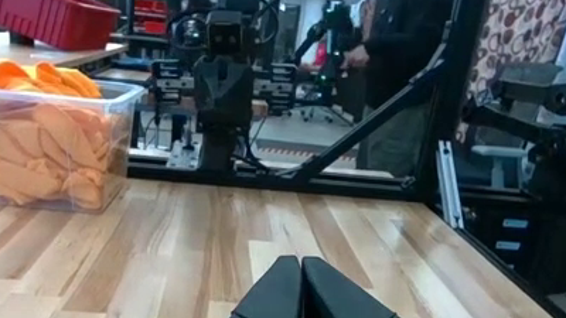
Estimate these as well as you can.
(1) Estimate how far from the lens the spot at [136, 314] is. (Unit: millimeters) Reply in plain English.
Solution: Along the camera's viewing axis, the spot at [136, 314] is 388 mm out.
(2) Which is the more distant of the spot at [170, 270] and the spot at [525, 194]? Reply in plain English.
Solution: For the spot at [170, 270] versus the spot at [525, 194], the deeper object is the spot at [525, 194].
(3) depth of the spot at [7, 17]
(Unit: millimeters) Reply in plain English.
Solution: The z-distance from the camera to the spot at [7, 17] is 1912 mm.
